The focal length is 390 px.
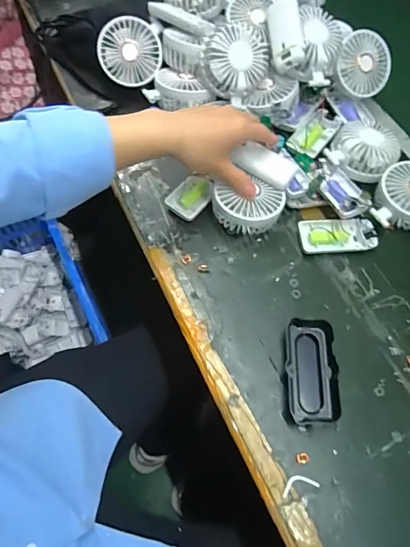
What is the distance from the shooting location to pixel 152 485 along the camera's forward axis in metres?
0.967

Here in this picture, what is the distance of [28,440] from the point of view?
44.9cm

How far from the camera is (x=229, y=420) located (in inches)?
15.72

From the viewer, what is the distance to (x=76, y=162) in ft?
1.115

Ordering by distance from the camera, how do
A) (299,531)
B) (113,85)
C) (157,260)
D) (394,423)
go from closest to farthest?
1. (299,531)
2. (394,423)
3. (157,260)
4. (113,85)

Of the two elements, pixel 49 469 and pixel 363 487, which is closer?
pixel 363 487

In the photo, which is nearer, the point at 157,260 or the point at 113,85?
the point at 157,260

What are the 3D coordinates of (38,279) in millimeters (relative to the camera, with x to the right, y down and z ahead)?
(-410, 16, 962)

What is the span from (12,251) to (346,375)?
35.06 inches

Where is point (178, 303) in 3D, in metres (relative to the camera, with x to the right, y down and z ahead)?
(-0.031, 0.034, 0.454)

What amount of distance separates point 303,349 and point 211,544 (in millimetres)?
296

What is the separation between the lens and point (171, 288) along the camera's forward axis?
0.464 m

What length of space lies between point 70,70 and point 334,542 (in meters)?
0.690

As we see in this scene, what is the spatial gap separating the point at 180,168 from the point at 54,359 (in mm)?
331

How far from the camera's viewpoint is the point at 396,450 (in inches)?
15.34

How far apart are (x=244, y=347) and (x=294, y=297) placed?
0.085 m

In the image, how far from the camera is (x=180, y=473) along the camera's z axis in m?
0.924

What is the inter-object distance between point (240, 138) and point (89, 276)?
893 mm

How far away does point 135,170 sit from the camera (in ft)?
1.752

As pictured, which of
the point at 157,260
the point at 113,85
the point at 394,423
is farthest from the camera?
the point at 113,85

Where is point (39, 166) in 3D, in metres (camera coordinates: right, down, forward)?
(-0.139, -0.090, 0.329)

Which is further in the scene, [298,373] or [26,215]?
[298,373]

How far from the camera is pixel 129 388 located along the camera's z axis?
0.615 metres
